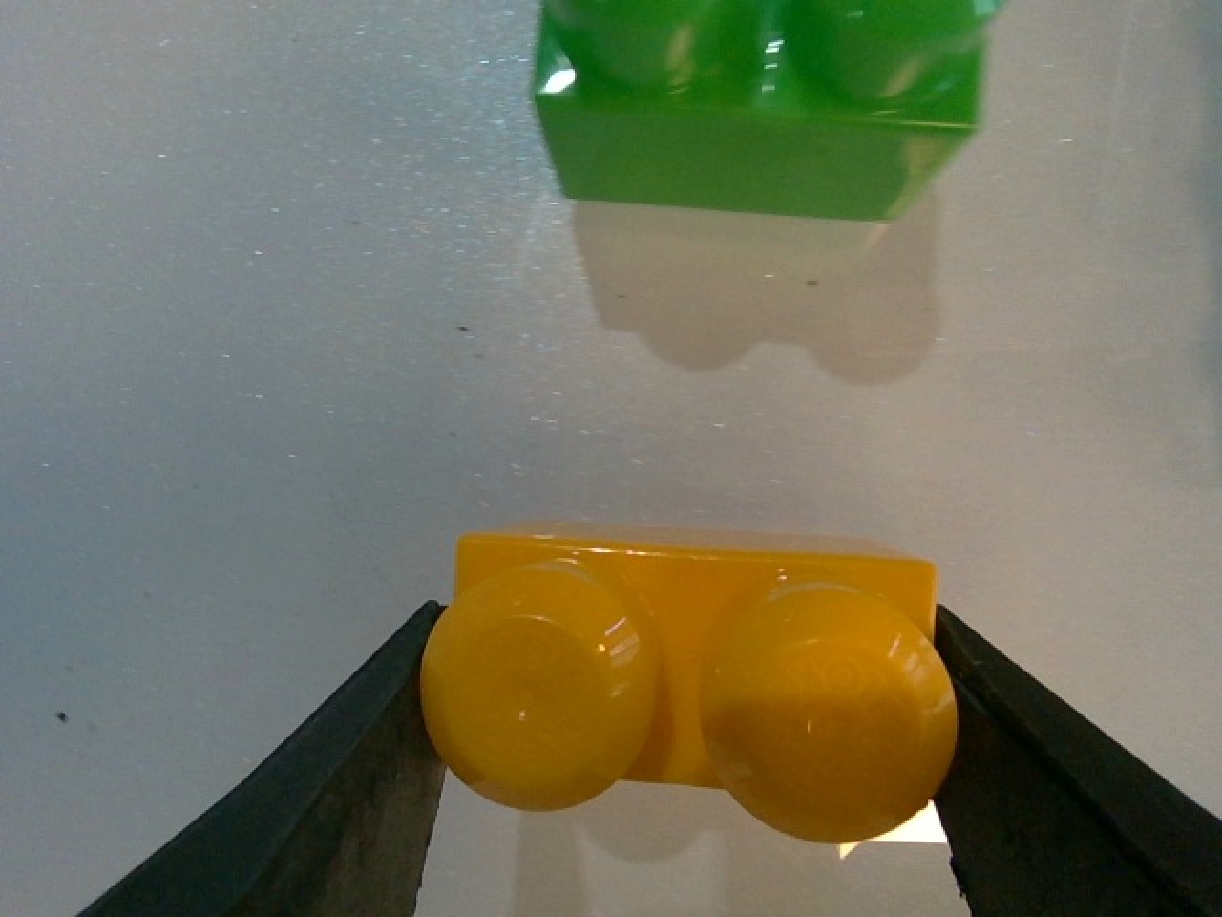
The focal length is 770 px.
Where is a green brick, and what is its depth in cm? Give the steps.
Position in the image: (764, 144)
Endpoints: (537, 116), (980, 116)
Apparent size = 980 − 537 = 443 px
Real size ≈ 6.2 cm
Distance = focal length × real size / apparent size = 770 × 6.2 / 443 = 10.8 cm
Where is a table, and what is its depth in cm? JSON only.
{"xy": [230, 287], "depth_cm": 15.1}
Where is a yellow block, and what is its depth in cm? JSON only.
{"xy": [694, 572], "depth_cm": 9.2}
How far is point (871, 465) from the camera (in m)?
0.142
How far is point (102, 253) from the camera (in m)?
0.153
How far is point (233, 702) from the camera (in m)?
0.147
